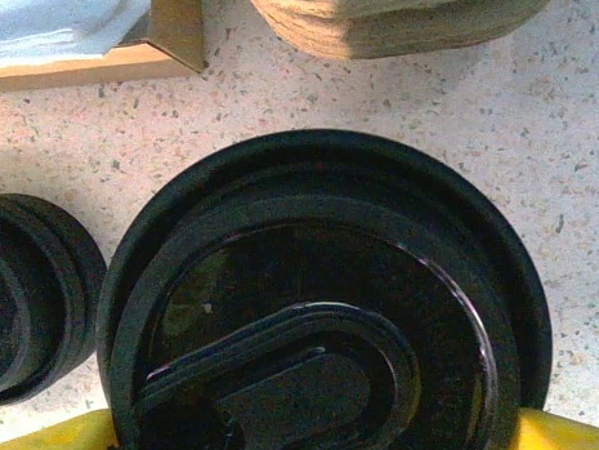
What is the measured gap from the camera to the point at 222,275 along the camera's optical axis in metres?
0.083

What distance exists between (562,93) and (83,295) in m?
0.212

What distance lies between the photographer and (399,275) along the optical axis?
8.1 centimetres

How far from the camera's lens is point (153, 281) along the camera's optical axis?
8.1 cm

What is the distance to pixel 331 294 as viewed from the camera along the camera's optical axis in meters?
0.083

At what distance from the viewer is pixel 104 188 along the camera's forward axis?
22.6 cm

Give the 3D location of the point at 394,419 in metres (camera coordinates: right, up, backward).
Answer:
(0.016, -0.033, -0.082)

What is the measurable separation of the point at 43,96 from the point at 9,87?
17mm

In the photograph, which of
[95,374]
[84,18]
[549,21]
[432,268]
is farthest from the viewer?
[95,374]

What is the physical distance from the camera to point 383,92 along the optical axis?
0.685ft

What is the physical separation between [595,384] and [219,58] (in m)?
0.213

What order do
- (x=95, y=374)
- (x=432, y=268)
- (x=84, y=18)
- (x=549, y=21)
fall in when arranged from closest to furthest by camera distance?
(x=432, y=268), (x=84, y=18), (x=549, y=21), (x=95, y=374)

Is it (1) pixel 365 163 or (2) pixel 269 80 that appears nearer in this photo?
(1) pixel 365 163

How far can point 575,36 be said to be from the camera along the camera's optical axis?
0.198 meters

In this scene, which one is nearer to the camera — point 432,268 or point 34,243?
point 432,268

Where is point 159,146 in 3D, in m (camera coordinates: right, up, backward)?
(-0.061, 0.034, -0.222)

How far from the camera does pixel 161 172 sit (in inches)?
8.77

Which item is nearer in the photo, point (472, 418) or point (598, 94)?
point (472, 418)

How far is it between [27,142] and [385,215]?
20.5cm

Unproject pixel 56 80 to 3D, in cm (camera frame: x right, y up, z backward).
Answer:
(-9.6, 5.7, -20.2)

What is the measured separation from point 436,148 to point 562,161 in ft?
0.168

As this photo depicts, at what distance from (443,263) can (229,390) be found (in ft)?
0.135

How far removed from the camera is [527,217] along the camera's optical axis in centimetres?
20.8
